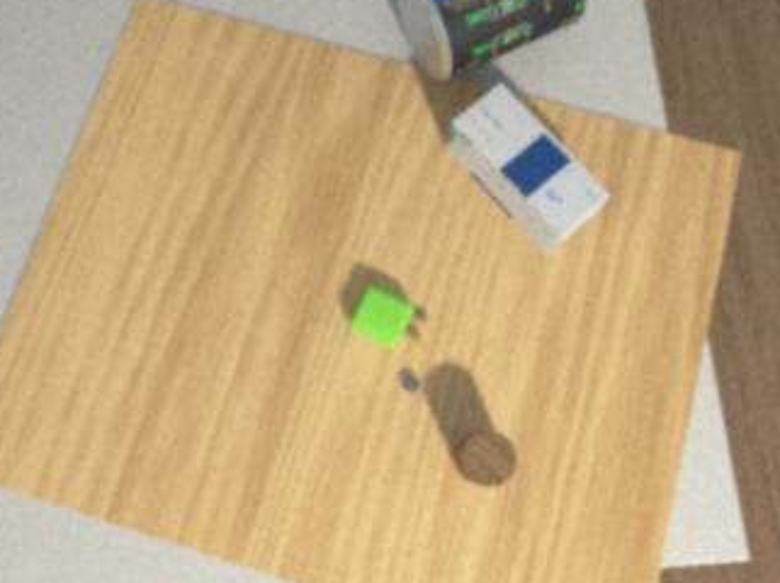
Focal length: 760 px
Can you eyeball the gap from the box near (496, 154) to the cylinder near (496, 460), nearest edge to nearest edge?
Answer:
126mm
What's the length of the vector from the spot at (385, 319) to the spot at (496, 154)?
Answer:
127mm
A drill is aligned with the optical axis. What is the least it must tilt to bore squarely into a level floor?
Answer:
13 deg
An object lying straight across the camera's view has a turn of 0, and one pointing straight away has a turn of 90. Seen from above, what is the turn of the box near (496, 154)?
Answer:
49 deg
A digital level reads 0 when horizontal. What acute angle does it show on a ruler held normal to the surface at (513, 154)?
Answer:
90 deg
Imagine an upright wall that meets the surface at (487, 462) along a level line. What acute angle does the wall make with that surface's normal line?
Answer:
0 deg
